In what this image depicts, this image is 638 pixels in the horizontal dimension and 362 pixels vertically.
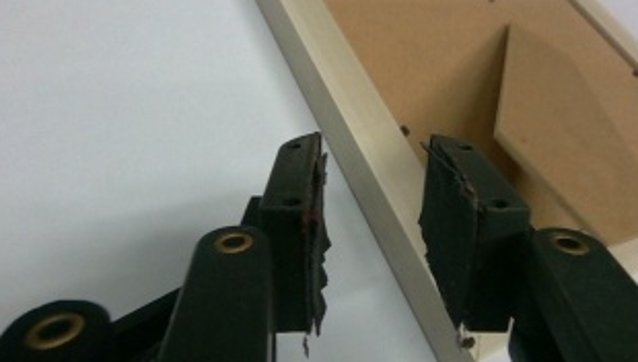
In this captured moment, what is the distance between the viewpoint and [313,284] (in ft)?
0.27

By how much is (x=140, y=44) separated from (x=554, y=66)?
0.20 m

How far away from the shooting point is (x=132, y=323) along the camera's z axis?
66 mm

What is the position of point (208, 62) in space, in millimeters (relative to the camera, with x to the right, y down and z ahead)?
(-49, -53, 199)

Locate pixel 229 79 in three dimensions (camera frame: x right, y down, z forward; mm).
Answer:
(-40, -45, 197)

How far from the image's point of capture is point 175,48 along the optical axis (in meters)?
0.20

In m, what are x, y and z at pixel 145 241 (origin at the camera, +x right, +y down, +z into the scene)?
(-0.057, 0.020, 0.149)

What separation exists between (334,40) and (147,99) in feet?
0.28

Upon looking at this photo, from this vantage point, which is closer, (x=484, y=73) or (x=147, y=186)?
(x=147, y=186)

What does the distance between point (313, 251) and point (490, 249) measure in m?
0.03

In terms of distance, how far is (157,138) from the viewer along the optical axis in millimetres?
171

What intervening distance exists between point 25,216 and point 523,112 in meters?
0.16

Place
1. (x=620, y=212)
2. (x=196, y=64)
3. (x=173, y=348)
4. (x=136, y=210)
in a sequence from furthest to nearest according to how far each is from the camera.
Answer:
(x=196, y=64)
(x=136, y=210)
(x=620, y=212)
(x=173, y=348)

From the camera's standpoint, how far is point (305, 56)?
0.638ft

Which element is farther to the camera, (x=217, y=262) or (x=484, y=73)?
(x=484, y=73)

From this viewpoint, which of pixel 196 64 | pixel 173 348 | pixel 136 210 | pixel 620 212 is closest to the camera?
pixel 173 348

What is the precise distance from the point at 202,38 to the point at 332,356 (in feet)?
0.49

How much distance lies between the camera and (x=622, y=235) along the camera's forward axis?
0.11 metres

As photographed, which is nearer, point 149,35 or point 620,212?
point 620,212

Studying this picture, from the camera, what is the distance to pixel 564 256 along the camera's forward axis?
0.07m

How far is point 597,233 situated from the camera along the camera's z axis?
111mm

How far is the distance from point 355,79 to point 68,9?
5.03 inches

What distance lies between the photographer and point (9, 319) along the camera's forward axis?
128 millimetres
